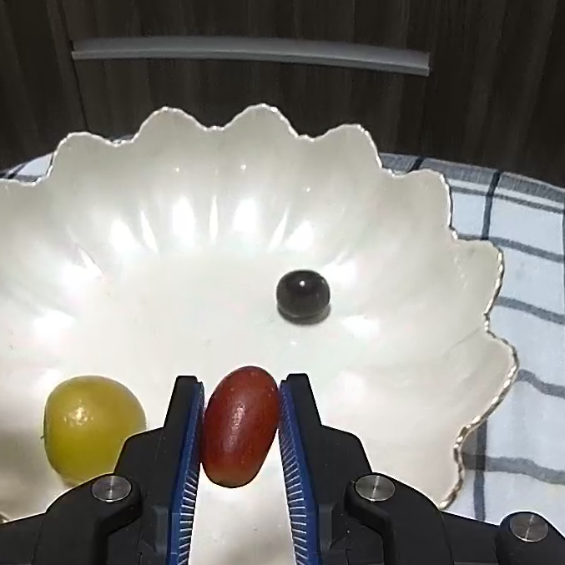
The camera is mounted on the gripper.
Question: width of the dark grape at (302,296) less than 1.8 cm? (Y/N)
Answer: N.

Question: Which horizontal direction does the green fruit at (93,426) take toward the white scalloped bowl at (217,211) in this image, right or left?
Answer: right

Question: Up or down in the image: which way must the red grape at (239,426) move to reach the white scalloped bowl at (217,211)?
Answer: up

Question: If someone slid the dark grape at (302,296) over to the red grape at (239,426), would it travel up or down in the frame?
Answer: down

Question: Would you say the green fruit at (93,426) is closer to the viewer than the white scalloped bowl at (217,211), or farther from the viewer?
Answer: closer

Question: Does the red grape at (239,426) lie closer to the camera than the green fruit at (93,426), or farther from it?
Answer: closer

